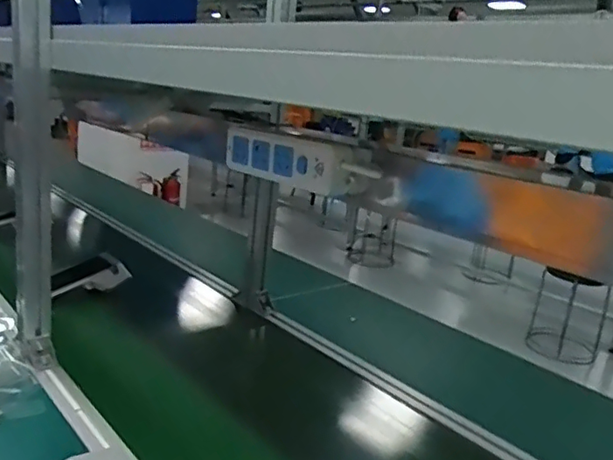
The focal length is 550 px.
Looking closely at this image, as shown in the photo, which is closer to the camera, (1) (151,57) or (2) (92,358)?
(1) (151,57)

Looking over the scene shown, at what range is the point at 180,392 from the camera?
56.50 inches

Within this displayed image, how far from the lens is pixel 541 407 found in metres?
1.535

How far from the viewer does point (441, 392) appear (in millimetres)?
1540

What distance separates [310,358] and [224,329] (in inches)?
9.78

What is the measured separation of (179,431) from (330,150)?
1.126 meters

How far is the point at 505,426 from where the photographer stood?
1.558 metres

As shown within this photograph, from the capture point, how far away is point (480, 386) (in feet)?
5.093

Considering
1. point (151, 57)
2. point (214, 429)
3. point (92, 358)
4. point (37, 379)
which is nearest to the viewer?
point (151, 57)

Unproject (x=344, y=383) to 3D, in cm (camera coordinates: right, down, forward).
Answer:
(10.4, 42.4, 152.1)

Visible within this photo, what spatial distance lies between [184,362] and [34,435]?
697 mm

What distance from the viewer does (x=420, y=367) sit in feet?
4.999

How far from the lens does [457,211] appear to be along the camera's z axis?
148.4 centimetres

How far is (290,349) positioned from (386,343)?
0.262 metres

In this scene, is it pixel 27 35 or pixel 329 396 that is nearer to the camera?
pixel 27 35

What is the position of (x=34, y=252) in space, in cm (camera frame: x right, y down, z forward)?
(-65.7, 5.4, 133.1)

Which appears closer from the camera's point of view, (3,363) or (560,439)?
(3,363)

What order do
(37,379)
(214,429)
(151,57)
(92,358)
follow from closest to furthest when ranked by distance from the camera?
(151,57) < (37,379) < (92,358) < (214,429)

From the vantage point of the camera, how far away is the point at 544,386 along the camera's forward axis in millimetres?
1534

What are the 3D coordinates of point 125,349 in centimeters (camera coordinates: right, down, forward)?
(-44.5, 29.3, 135.4)

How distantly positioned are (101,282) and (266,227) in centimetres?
40.6

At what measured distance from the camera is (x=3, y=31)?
1.137 metres

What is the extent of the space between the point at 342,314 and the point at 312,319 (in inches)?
3.24
